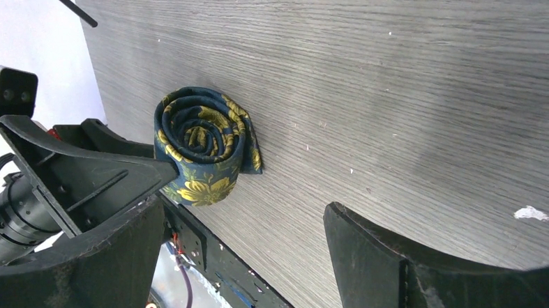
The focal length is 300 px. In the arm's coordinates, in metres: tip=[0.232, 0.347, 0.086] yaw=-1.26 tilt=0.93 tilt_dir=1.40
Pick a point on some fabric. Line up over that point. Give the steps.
Fabric: at (204, 135)
Going straight down, the gripper lands at: (335, 163)
Gap right in the image ~ -0.092 m
Gap up in the image ~ 0.001 m
Image right, in the arm's axes = (cos(yaw), sin(yaw)) = (cos(-1.26), sin(-1.26)) = (0.306, -0.952)
Image up, in the arm's axes = (-sin(yaw), cos(yaw)) = (0.952, 0.306)
Move = gap right * image right + gap up * image up = -0.092 * (0.306, -0.952) + 0.001 * (0.952, 0.306) = (-0.027, 0.088) m
Target = tip + move = (0.232, 0.347) + (-0.027, 0.088) = (0.205, 0.435) m
Length of the move = sqrt((-0.027)**2 + 0.088**2) = 0.092 m
Lined up to begin with (within 0.02 m)? 0.092 >= 0.02, so no
